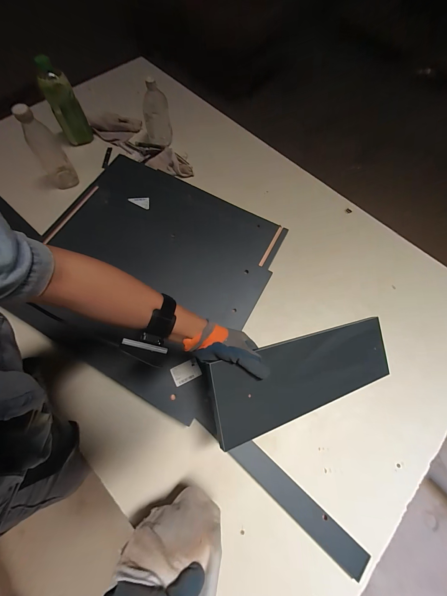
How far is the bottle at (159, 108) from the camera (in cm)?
79.5
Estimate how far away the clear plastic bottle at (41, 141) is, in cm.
70.9
